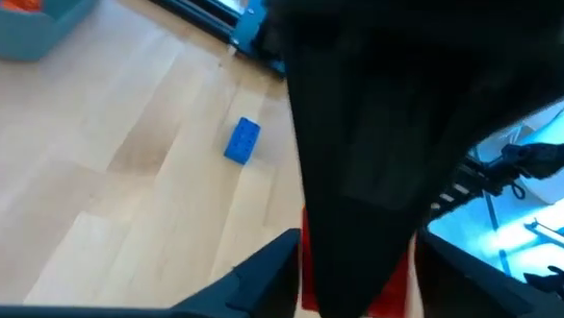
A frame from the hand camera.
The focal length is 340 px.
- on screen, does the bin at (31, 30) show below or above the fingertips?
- above
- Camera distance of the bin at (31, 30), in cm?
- 34 cm
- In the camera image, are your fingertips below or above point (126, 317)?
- above
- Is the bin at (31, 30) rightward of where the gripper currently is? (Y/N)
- N
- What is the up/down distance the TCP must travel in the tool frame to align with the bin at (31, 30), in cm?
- up: 9 cm
